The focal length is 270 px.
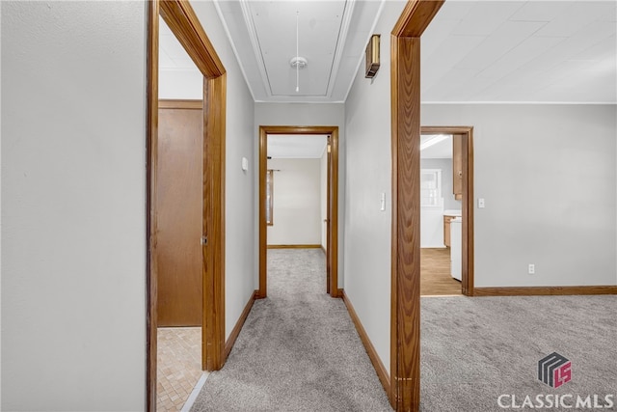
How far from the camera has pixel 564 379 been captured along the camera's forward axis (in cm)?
178

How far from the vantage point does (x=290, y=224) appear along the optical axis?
7.05 meters

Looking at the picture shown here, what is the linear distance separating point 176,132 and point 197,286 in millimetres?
1389

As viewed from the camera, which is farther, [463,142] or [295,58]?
[463,142]

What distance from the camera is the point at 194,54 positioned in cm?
158

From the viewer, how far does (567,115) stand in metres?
3.37

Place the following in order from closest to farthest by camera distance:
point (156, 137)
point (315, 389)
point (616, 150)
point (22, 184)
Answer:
point (22, 184), point (156, 137), point (315, 389), point (616, 150)

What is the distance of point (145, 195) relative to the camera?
96cm

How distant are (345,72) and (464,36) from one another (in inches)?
38.1

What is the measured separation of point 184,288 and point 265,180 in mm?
1475

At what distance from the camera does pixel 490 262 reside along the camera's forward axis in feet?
10.9

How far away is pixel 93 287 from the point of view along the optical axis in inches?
28.9

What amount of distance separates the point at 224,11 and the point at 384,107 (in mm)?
1195

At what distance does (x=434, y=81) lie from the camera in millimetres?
2830

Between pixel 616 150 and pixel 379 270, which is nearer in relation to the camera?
pixel 379 270

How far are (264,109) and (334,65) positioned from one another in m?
1.16

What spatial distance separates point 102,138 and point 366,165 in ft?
5.77

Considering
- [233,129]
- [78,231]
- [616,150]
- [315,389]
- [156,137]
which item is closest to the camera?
[78,231]

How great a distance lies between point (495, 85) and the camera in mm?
2922

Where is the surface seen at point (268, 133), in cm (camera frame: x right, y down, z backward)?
(-50, -90, -338)

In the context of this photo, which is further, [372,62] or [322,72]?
[322,72]

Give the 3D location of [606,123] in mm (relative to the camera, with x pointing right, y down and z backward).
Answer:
(3714, -1020, -3377)

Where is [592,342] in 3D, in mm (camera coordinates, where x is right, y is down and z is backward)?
(2330, 1116, -2227)
